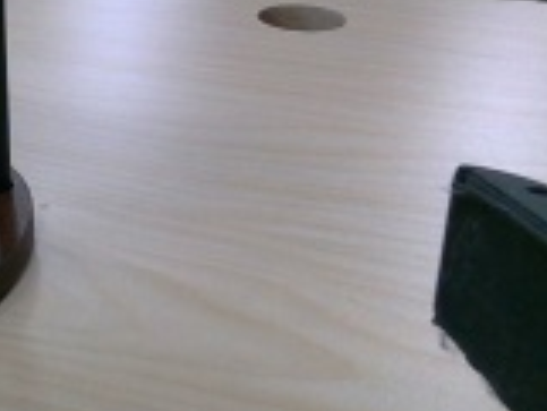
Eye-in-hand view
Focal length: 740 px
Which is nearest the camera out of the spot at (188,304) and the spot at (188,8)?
The spot at (188,304).
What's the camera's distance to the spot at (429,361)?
Approximately 0.199 m.
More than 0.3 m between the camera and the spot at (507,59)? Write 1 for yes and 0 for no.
1
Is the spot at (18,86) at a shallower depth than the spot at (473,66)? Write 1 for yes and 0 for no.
1
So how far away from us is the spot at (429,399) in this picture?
Approximately 0.188 m.
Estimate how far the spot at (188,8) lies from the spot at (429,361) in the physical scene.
Approximately 0.296 m.
